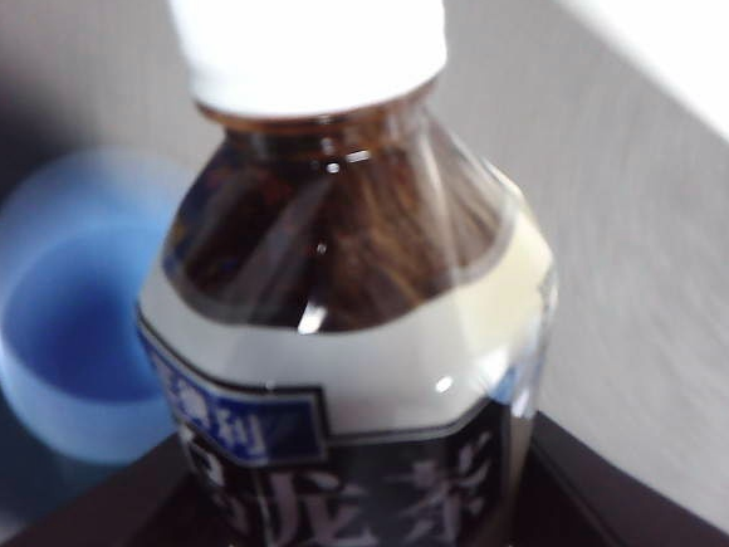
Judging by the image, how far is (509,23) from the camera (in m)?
0.50

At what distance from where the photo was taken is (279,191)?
0.220ft

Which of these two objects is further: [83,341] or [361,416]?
[83,341]

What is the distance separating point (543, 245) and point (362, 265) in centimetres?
34.6

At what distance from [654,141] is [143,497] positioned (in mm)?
581

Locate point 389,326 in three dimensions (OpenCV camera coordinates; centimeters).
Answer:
(0.3, 0.6, 6.3)

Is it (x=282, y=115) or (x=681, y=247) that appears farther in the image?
(x=681, y=247)

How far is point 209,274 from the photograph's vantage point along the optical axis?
69mm

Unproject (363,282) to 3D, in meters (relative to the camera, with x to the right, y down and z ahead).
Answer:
(0.000, 0.001, 0.064)

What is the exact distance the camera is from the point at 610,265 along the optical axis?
1.534 ft

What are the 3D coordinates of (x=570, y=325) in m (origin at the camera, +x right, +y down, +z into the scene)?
(0.155, 0.039, 0.429)

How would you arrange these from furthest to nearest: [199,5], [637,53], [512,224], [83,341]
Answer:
1. [637,53]
2. [512,224]
3. [83,341]
4. [199,5]

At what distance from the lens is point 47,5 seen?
0.32 m

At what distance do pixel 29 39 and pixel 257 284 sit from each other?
0.33m

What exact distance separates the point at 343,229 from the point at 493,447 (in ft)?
0.13

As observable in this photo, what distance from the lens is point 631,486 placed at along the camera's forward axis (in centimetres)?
7.9

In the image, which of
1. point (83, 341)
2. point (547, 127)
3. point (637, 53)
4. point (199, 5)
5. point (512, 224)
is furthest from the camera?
point (637, 53)

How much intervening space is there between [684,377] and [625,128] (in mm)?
232

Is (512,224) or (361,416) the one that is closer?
(361,416)

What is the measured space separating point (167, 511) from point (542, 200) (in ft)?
1.39

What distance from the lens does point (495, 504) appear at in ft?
0.27

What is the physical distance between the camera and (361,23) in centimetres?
6.5

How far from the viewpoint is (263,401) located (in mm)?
62
